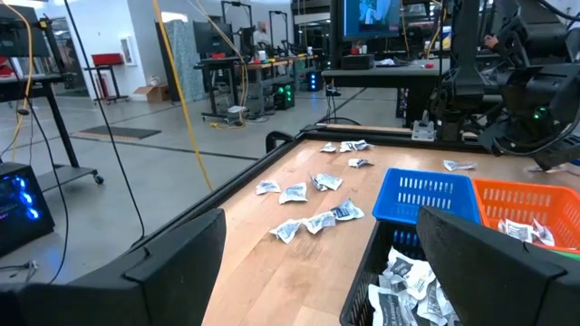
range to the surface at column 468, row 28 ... 59 centimeters
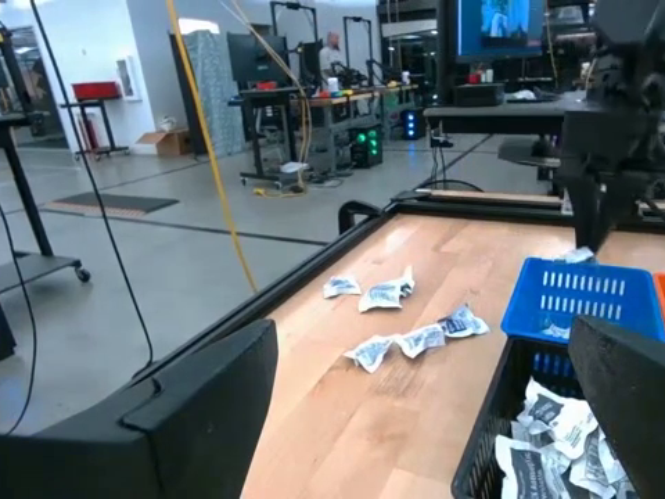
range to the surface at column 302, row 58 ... 382 centimeters
